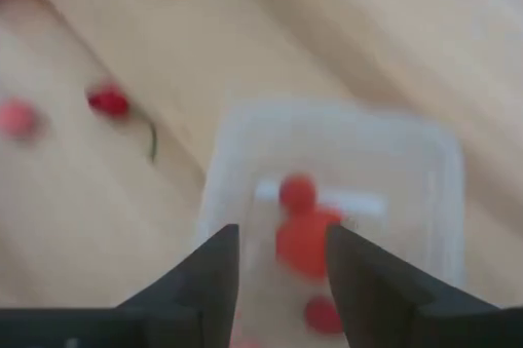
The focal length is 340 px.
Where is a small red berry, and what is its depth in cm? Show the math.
Position in the image: (321, 313)
Endpoints: (313, 298), (329, 334)
Apparent size = sqrt((329 - 313)^2 + (334 - 298)^2) = 39 px
Physical size ≈ 2.1 cm
Depth = focal length * physical size / apparent size = 340 * 2.1 / 39 = 18.3 cm
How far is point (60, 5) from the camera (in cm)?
26.2
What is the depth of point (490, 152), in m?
0.217
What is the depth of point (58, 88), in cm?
24.5
